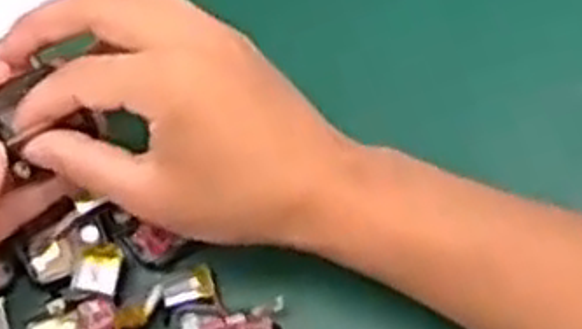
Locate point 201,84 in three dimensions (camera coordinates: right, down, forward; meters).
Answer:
(-0.033, -0.029, 0.438)

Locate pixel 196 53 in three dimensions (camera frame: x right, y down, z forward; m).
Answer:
(-0.035, -0.041, 0.443)

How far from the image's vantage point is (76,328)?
503 millimetres

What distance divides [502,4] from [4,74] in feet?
0.85

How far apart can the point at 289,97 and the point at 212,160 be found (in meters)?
0.05

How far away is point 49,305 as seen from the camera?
0.50 metres

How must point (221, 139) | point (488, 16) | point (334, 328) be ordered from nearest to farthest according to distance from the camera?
point (221, 139), point (334, 328), point (488, 16)

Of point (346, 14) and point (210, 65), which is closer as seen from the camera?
point (210, 65)

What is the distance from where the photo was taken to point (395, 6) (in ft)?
1.99

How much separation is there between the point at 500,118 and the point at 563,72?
0.04 meters

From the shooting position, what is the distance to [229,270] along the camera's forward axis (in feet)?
1.67

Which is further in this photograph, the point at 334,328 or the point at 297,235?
the point at 334,328

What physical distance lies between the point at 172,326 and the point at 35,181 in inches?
3.25

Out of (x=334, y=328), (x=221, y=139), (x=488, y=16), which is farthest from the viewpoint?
(x=488, y=16)

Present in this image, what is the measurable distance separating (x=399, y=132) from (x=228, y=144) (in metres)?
0.20

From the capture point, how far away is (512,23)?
59.9 cm

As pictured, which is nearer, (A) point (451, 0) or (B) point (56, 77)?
(B) point (56, 77)

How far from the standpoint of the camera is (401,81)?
614 mm

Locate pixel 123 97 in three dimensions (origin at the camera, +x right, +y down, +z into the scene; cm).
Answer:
(-6.2, -2.5, 44.0)

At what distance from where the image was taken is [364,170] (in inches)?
17.90

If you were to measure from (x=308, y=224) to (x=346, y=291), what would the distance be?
0.07 meters

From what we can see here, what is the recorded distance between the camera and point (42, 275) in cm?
51.0

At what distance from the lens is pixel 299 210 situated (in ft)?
1.46
